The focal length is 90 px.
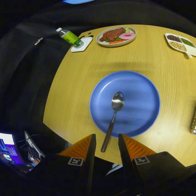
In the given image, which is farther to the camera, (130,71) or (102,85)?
(102,85)

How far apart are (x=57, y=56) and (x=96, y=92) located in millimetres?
808

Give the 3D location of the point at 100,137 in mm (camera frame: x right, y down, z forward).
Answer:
(6, 150, 268)

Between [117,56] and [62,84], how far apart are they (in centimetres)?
30.0

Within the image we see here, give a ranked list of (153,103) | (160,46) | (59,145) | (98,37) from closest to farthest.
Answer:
(153,103), (160,46), (98,37), (59,145)

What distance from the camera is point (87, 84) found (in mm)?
346

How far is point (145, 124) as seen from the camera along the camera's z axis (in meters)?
0.198

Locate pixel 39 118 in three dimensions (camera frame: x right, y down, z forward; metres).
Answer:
(-0.574, 0.218, 0.704)

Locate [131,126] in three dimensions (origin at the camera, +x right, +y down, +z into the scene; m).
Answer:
(0.092, 0.089, 0.221)

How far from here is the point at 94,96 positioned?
0.287m

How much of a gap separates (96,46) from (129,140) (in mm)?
481

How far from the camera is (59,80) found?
45.9 cm

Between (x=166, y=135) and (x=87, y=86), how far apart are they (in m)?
0.332

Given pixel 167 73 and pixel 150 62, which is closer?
pixel 167 73

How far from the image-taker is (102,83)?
0.935 feet

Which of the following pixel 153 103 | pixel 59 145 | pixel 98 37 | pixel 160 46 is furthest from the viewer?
pixel 59 145

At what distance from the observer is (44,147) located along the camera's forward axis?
0.738 m

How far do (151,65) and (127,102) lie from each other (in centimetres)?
17.2

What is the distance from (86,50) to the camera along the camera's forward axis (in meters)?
0.422

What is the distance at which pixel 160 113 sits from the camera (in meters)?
0.196

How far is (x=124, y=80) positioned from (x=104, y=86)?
0.066 metres

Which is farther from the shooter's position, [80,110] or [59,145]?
[59,145]

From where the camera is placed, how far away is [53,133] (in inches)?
33.17
